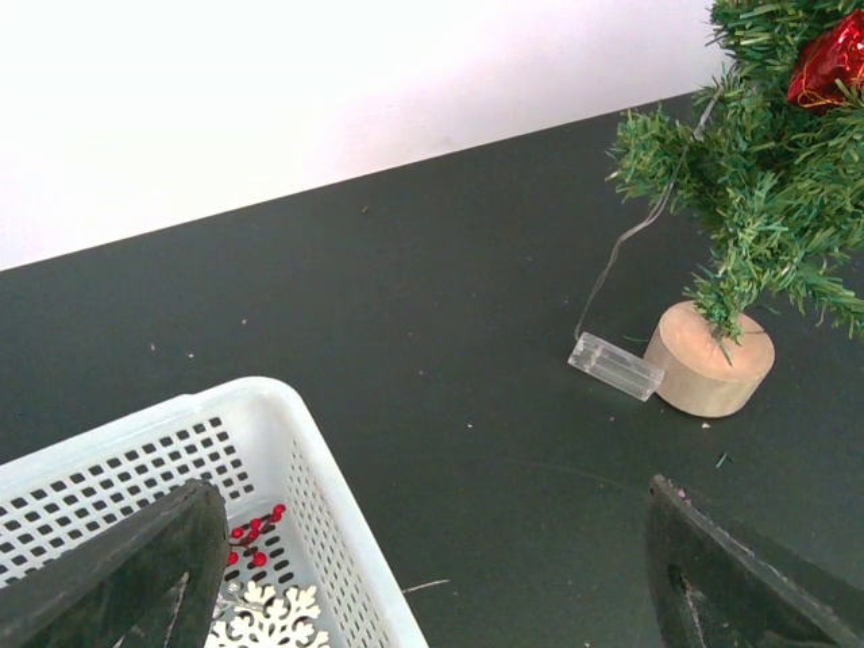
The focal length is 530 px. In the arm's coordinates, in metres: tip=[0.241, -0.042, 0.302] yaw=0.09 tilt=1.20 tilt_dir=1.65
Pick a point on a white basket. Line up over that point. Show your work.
White basket: pixel (247, 438)
Where the gripper would land: below the image
Error right in the image: about -0.124 m
Error up in the image: about 0.145 m
Image right, in the arm's axes = (cos(yaw), sin(yaw)) = (cos(0.09), sin(0.09)) = (0.996, 0.090)
Image up, in the arm's axes = (-sin(yaw), cos(yaw)) = (-0.090, 0.996)
Move = error right * image right + error up * image up = -0.124 * (0.996, 0.090) + 0.145 * (-0.090, 0.996) = (-0.137, 0.133) m
Target = tip + move = (0.241, -0.042) + (-0.137, 0.133) = (0.104, 0.091) m
Distance to move = sqrt((-0.137)^2 + 0.133^2) = 0.191 m
Lined up to begin with (within 0.02 m)? 0.191 >= 0.02, so no
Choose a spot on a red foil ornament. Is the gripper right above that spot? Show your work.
Red foil ornament: pixel (832, 57)
Where the gripper would land: below the image
Error right in the image: about 0.191 m
Error up in the image: about 0.234 m
Image right, in the arm's axes = (cos(yaw), sin(yaw)) = (cos(0.09), sin(0.09)) = (0.996, 0.090)
Image up, in the arm's axes = (-sin(yaw), cos(yaw)) = (-0.090, 0.996)
Move = error right * image right + error up * image up = 0.191 * (0.996, 0.090) + 0.234 * (-0.090, 0.996) = (0.169, 0.250) m
Target = tip + move = (0.241, -0.042) + (0.169, 0.250) = (0.410, 0.208) m
Distance to move = sqrt(0.169^2 + 0.250^2) = 0.302 m
Lined up (within 0.02 m)? 0.302 >= 0.02, so no
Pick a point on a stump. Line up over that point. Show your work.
Stump: pixel (704, 385)
Where the gripper would land: below the image
Error right in the image: about 0.222 m
Error up in the image: about 0.222 m
Image right, in the arm's axes = (cos(yaw), sin(yaw)) = (cos(0.09), sin(0.09)) = (0.996, 0.090)
Image up, in the arm's axes = (-sin(yaw), cos(yaw)) = (-0.090, 0.996)
Move = error right * image right + error up * image up = 0.222 * (0.996, 0.090) + 0.222 * (-0.090, 0.996) = (0.201, 0.241) m
Target = tip + move = (0.241, -0.042) + (0.201, 0.241) = (0.442, 0.199) m
Distance to move = sqrt(0.201^2 + 0.241^2) = 0.314 m
Lined up to begin with (within 0.02 m)? 0.314 >= 0.02, so no
